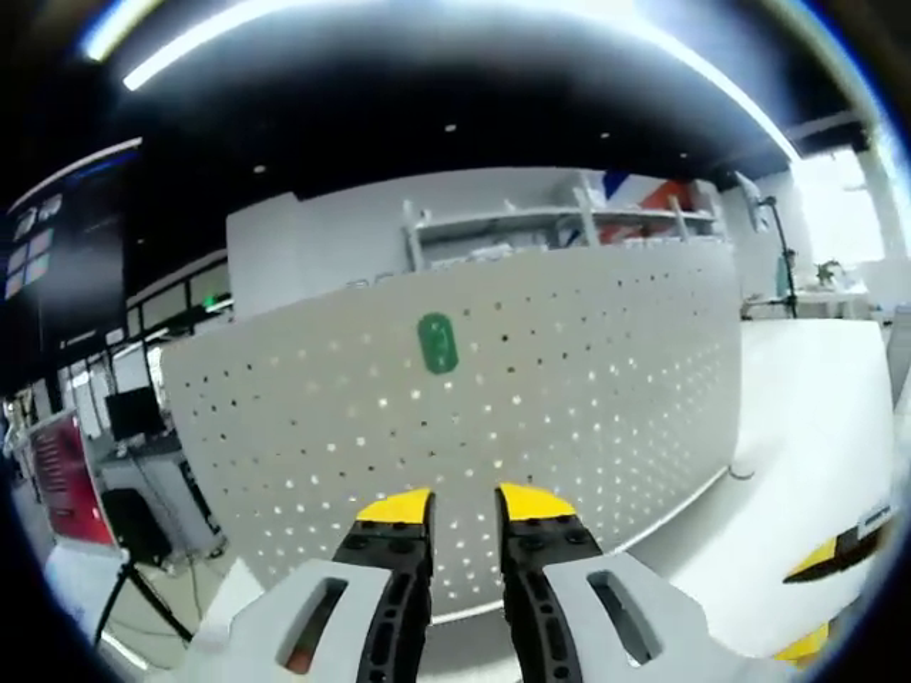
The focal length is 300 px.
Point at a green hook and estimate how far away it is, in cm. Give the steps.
Pixel: (437, 343)
Edge pixels: (431, 312), (443, 373)
Span in the image = sqrt((443 - 431)^2 + (373 - 312)^2) = 62 px
True span ≈ 4.7 cm
Depth = focal length * true span / span in the image = 300 * 4.7 / 62 = 22.7 cm
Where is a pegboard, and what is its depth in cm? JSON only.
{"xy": [598, 370], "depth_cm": 25.8}
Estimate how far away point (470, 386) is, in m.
0.235
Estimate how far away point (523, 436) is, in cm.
24.7
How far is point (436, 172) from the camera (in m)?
2.669
